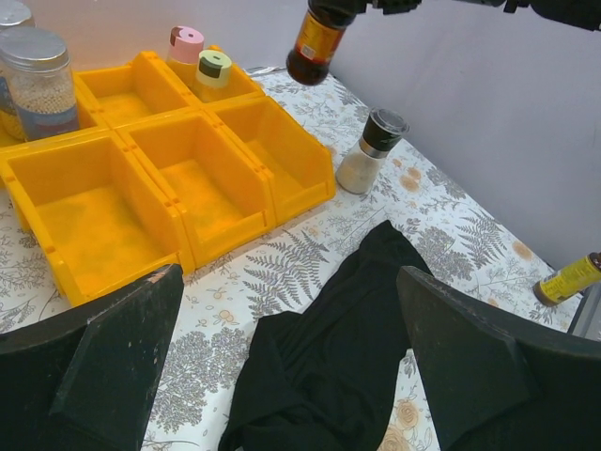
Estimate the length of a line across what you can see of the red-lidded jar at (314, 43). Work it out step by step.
Physical size ≈ 5.5 cm
Edge pixels: (298, 37), (335, 51)
Apparent size = √((335 - 298)² + (51 - 37)²) = 40 px
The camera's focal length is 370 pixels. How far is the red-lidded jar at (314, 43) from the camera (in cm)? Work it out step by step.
Distance = focal length × physical size / apparent size = 370 × 5.5 / 40 = 50.9 cm
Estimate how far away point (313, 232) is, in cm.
52.6
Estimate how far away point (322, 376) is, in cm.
36.7
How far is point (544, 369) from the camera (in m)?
0.062
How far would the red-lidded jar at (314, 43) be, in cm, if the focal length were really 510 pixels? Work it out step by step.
Distance = focal length × physical size / apparent size = 510 × 5.5 / 40 = 70.1 cm
